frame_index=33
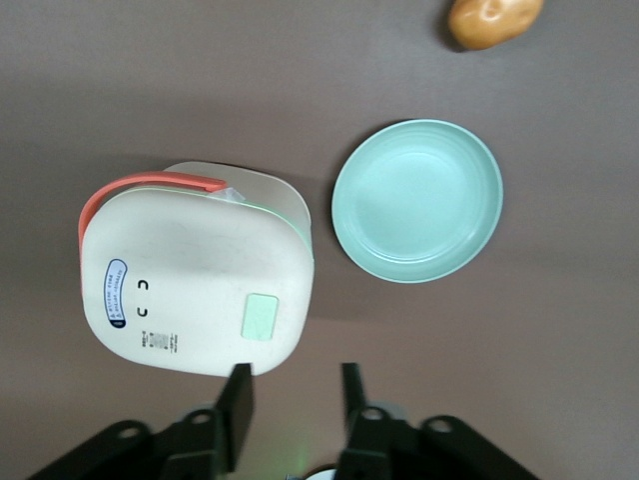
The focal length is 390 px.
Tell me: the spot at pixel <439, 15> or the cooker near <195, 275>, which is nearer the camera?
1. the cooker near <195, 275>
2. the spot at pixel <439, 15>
1
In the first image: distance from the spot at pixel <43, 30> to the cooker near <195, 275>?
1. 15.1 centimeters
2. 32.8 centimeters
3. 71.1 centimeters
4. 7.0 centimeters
2
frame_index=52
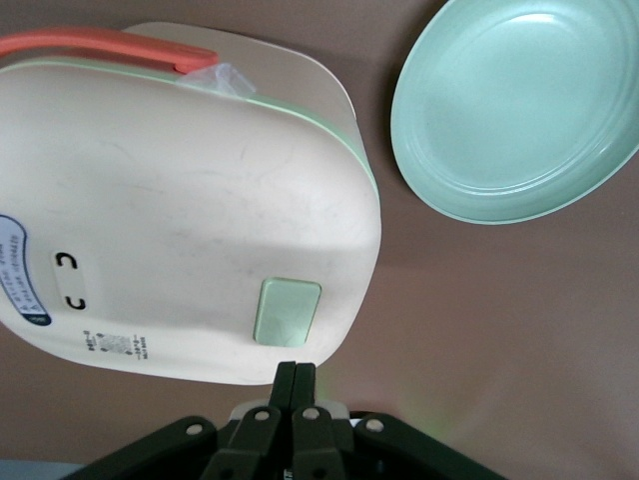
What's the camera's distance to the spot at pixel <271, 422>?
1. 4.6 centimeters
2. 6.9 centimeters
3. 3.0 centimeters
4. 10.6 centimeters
4
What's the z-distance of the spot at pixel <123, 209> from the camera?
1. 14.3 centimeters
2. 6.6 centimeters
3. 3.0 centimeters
1
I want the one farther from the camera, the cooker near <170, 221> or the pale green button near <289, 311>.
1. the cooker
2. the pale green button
2
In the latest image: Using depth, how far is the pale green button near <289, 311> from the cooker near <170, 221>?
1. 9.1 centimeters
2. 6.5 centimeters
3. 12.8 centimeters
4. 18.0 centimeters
2
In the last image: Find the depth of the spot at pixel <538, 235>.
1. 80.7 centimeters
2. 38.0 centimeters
2
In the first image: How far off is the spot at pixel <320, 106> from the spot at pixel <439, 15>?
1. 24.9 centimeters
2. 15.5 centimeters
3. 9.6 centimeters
2
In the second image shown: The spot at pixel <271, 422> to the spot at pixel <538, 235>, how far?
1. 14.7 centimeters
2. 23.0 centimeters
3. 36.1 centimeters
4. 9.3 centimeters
3
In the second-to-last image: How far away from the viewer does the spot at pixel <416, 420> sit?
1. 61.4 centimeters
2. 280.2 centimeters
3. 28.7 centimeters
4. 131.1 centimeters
1
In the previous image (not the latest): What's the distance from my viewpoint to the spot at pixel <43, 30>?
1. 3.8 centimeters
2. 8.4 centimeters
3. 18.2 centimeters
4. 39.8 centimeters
4
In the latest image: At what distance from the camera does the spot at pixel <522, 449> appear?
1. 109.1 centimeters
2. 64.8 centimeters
2
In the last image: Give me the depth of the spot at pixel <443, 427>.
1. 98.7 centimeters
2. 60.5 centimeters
2
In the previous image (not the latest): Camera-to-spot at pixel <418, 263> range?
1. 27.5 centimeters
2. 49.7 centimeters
2
